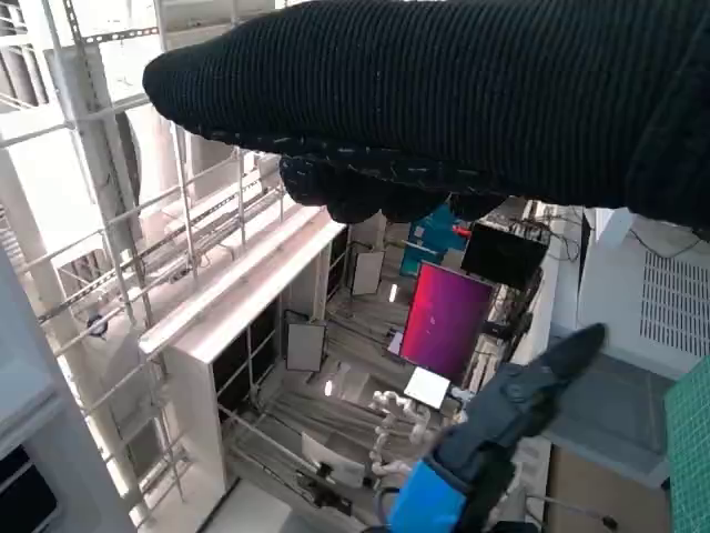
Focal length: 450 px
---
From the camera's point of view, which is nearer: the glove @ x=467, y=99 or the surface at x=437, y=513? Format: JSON {"answer": "glove @ x=467, y=99"}
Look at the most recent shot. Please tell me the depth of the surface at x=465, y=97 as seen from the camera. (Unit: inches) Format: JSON {"answer_in": 2.4}
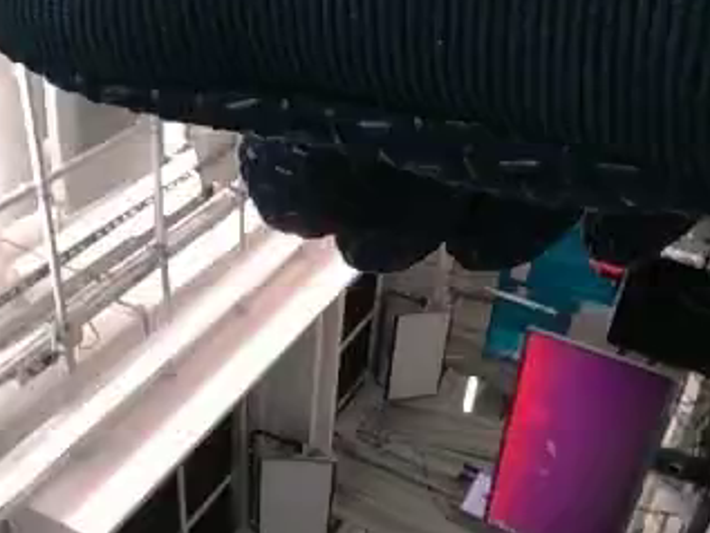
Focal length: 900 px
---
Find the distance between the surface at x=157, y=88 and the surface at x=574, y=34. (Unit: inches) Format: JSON {"answer_in": 1.5}
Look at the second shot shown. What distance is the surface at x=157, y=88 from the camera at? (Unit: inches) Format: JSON {"answer_in": 3.2}
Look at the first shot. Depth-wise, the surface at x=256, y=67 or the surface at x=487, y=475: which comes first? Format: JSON {"answer": "surface at x=256, y=67"}
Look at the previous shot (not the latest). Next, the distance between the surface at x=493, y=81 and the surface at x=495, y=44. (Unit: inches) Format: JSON {"answer_in": 0.2}
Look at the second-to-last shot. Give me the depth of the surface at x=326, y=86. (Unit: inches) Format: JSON {"answer_in": 2.7}
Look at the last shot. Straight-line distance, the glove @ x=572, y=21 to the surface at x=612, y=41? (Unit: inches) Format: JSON {"answer_in": 0.1}
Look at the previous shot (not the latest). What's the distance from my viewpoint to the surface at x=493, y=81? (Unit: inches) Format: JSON {"answer_in": 2.4}
